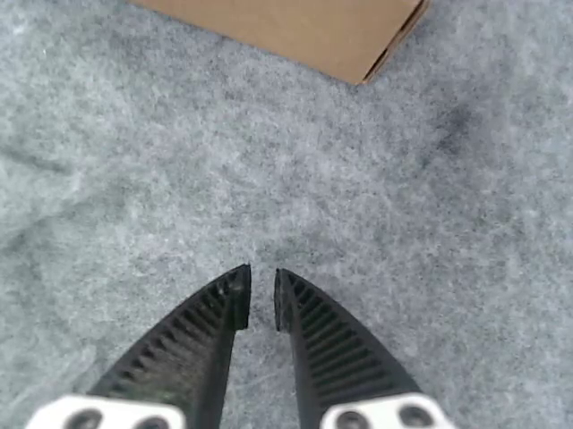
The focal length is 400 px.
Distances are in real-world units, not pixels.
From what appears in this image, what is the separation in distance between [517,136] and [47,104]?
0.171 meters

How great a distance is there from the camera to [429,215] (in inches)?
5.95

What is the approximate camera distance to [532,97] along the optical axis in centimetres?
15.9

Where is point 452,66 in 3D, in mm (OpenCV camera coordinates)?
(61, -57, 156)

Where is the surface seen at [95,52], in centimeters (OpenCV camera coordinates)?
(-6.9, -5.7, 14.1)

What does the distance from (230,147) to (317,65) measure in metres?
0.043

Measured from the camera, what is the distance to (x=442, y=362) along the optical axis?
147 millimetres

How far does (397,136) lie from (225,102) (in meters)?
0.065

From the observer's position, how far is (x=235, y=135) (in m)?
0.145

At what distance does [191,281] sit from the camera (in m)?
0.139

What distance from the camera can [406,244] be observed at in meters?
0.149

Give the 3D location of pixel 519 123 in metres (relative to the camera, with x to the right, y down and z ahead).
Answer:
(0.087, -0.036, 0.158)

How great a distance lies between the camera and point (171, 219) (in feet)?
0.456

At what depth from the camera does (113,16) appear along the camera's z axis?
0.143 m

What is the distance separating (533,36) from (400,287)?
0.373ft

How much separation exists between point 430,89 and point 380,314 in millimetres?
87

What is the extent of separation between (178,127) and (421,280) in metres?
0.103

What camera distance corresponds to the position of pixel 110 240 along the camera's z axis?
13.6 centimetres
